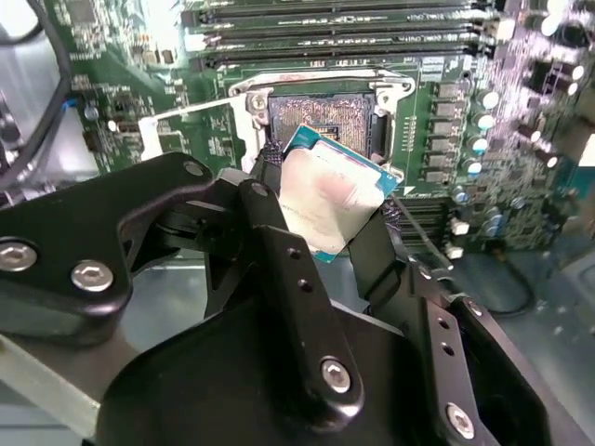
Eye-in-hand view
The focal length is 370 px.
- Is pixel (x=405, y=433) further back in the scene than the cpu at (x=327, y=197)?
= no
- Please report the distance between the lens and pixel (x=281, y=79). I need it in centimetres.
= 20.0
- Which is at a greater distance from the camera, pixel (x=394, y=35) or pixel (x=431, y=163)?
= pixel (x=431, y=163)
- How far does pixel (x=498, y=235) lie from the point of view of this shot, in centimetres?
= 25.6
